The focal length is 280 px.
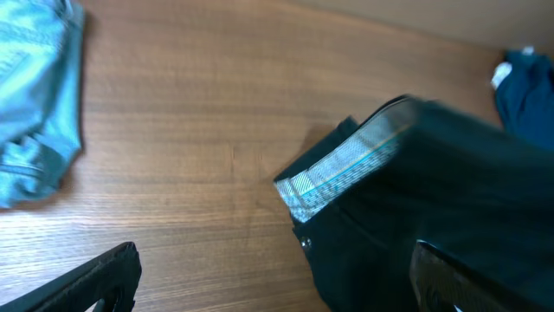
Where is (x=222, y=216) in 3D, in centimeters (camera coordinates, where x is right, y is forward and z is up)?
(-6.4, 33.0, -7.0)

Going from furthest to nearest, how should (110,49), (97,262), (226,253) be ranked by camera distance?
(110,49) > (226,253) > (97,262)

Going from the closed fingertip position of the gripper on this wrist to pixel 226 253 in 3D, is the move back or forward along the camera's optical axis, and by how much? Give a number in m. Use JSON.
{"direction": "forward", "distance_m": 0.222}

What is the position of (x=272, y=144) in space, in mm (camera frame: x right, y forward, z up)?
(-7, 386, 17)

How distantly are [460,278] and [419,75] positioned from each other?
0.559 meters

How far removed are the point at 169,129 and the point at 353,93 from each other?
0.977ft

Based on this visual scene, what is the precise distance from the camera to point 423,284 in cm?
8.7

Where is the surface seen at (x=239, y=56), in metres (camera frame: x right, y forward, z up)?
(-0.057, 0.421, 0.150)

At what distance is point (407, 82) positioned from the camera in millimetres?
524

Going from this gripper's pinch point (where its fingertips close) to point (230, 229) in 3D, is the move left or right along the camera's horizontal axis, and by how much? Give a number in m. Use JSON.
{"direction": "left", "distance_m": 0.053}

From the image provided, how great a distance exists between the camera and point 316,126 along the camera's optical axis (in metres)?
0.421

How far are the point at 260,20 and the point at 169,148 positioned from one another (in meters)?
0.268

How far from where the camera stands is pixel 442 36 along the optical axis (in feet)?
2.023

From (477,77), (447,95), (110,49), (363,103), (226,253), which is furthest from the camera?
(477,77)

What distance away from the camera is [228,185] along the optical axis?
1.133 feet

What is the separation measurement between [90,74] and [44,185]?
15.0cm

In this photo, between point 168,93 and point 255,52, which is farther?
point 255,52

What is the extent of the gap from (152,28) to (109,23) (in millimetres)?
53

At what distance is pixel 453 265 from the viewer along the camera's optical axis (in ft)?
0.244

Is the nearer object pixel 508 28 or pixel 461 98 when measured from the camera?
pixel 461 98

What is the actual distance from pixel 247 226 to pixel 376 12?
47.3 centimetres

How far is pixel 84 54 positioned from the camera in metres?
0.346

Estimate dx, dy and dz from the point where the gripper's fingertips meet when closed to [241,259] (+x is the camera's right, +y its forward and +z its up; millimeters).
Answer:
(-40, 224, -83)

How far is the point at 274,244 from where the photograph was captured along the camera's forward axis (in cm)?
33.8

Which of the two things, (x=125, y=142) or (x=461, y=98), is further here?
(x=461, y=98)

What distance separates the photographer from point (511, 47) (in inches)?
26.44

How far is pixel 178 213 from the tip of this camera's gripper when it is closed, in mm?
248
